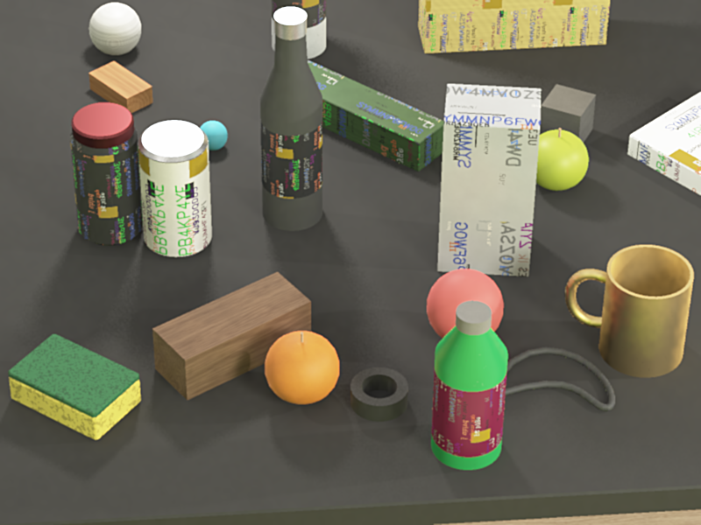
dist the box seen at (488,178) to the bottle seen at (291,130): 0.6 feet
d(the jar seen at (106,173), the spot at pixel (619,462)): 1.8 feet
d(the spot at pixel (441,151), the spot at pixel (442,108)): 0.3 feet
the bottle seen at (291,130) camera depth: 6.8 feet
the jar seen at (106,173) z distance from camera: 6.8 feet
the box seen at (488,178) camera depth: 6.6 feet
